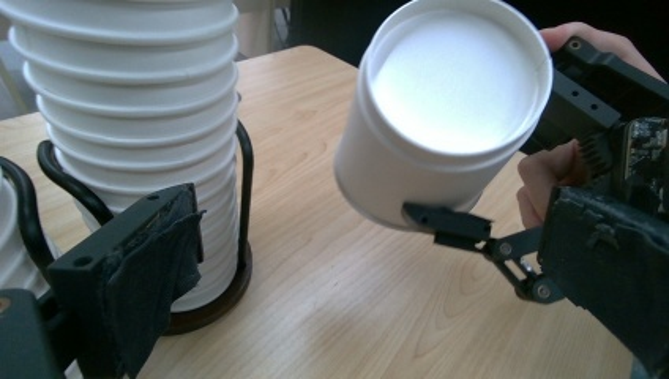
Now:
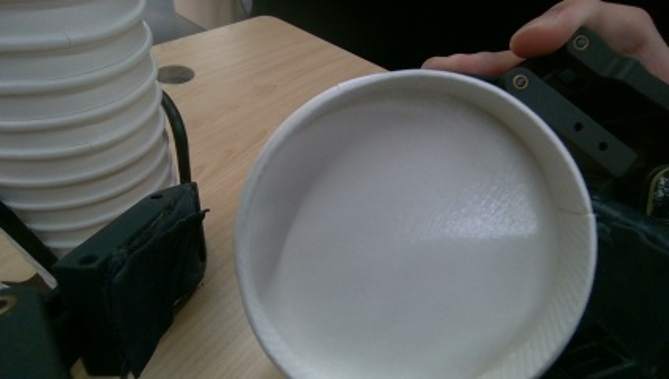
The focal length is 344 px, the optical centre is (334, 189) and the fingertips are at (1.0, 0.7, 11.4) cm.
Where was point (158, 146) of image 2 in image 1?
[229, 164]
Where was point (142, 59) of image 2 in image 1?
[230, 90]
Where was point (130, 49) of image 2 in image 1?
[224, 82]
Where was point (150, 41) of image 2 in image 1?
[236, 76]
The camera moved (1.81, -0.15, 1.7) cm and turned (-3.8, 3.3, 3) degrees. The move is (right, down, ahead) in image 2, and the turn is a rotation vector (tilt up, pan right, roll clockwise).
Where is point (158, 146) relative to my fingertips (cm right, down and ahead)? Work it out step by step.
Match in image 1: (229, 164)
Lens distortion: small
Corrected for the turn = (229, 164) rotated by (3.8, -3.3, -3) degrees = (204, 146)
Disparity in x = 204 - 158 = 46 px
Pixels from centre = 204 - 334 = -130 px
Depth = (focal length * move right - pixels from centre * move ahead) / disparity = (344 * 1.81 - (-130) * 1.7) / 46 = (622.64 - (-221)) / 46 = 843.64 / 46 = 18.3 cm
Right of the camera = (x - centre x) * depth / focal length = (158 - 334) * 18.3 / 344 = -9.4 cm
Down from the camera = (y - centre y) * depth / focal length = (146 - 189) * 18.3 / 344 = -2.3 cm
From the fingertips = (right, down, depth) - fingertips = (-9.4, -2.3, 18.3) - (1.0, 0.7, 11.4) = (-10.4, -3.0, 6.9) cm
If I closed now, would that point be between the fingertips? no
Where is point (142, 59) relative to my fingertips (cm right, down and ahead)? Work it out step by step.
Match in image 1: (230, 90)
Lens distortion: small
Corrected for the turn = (230, 90) rotated by (3.8, -3.3, -3) degrees = (200, 69)
Disparity in x = 200 - 142 = 58 px
Pixels from centre = 200 - 334 = -134 px
Depth = (focal length * move right - pixels from centre * move ahead) / disparity = (344 * 1.81 - (-134) * 1.7) / 58 = (622.64 - (-227.8)) / 58 = 850.44 / 58 = 14.7 cm
Right of the camera = (x - centre x) * depth / focal length = (142 - 334) * 14.7 / 344 = -8.2 cm
Down from the camera = (y - centre y) * depth / focal length = (59 - 189) * 14.7 / 344 = -5.6 cm
From the fingertips = (right, down, depth) - fingertips = (-8.2, -5.6, 14.7) - (1.0, 0.7, 11.4) = (-9.2, -6.3, 3.3) cm
If I closed now, would that point be between the fingertips? no
